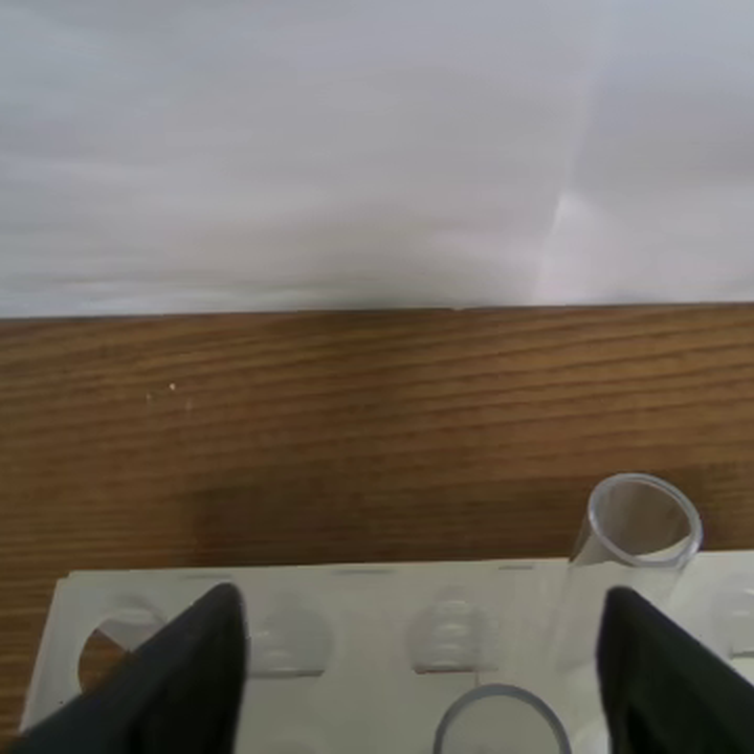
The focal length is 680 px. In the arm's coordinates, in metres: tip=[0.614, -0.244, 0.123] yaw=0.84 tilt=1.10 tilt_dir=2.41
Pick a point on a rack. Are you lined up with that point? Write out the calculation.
Rack: at (388, 692)
Going straight down, the gripper lands at: (418, 683)
Offset right in the picture ≈ -0.005 m
Offset up in the picture ≈ -0.002 m
Picture right, in the arm's axes = (cos(yaw), sin(yaw)) = (cos(0.84), sin(0.84)) = (0.667, 0.745)
Picture up, in the arm's axes = (-sin(yaw), cos(yaw)) = (-0.745, 0.667)
Move = offset right × picture right + offset up × picture up = -0.005 × (0.667, 0.745) + (-0.002) × (-0.745, 0.667) = (-0.002, -0.005) m
Goal = tip + move = (0.614, -0.244) + (-0.002, -0.005) = (0.612, -0.249) m
Distance to move = √((-0.002)² + (-0.005)²) = 0.005 m
Lined up (within 0.02 m)? 0.005 < 0.02, so yes
